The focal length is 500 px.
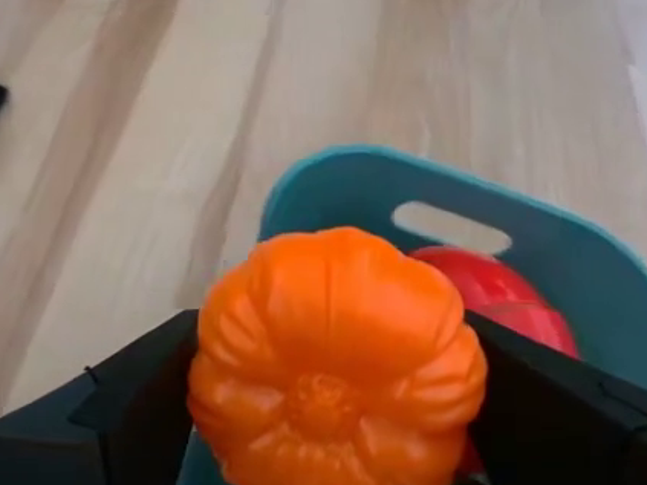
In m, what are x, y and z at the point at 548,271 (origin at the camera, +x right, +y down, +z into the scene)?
(0.060, 0.008, 0.139)

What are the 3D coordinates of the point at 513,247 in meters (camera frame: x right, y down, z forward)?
(0.051, 0.001, 0.139)

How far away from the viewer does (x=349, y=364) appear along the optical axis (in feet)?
0.256

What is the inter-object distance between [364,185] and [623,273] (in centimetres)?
6.8

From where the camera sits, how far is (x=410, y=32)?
248 mm

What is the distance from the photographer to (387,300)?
0.078 metres

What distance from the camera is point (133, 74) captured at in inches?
7.48

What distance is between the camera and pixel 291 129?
0.199m

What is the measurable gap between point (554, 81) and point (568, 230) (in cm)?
15.6

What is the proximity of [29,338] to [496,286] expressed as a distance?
129 mm

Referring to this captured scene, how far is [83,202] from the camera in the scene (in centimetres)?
16.0

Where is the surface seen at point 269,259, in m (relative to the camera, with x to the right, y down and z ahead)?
(-0.009, 0.003, 0.082)

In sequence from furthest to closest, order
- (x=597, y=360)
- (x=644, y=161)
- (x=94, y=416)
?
(x=644, y=161), (x=597, y=360), (x=94, y=416)

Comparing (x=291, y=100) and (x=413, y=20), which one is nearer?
(x=291, y=100)

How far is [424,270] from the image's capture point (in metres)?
0.084

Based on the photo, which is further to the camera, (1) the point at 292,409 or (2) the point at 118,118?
(2) the point at 118,118

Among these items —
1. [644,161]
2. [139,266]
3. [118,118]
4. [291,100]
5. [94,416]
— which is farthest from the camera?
[644,161]

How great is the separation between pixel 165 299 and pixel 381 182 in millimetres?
76

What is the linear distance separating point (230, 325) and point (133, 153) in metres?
0.118

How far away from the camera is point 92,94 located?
18.1 cm

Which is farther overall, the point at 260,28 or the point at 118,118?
the point at 260,28

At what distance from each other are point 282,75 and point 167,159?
0.219 feet

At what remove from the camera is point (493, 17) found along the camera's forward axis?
0.272 m
